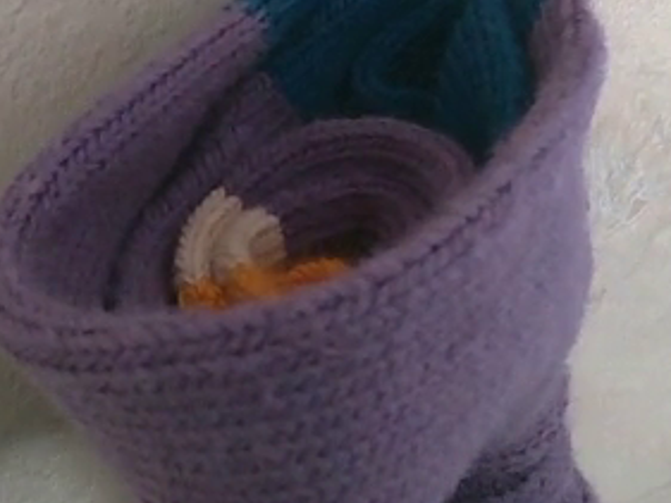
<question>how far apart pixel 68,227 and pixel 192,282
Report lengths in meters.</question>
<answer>0.015 m</answer>
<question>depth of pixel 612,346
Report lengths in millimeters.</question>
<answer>194 mm</answer>
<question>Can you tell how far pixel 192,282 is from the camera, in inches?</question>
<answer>3.6 in</answer>
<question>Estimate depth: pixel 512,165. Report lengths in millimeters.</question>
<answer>70 mm</answer>
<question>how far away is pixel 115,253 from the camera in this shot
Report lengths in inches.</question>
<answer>3.5 in</answer>
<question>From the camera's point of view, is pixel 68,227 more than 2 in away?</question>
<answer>Yes</answer>
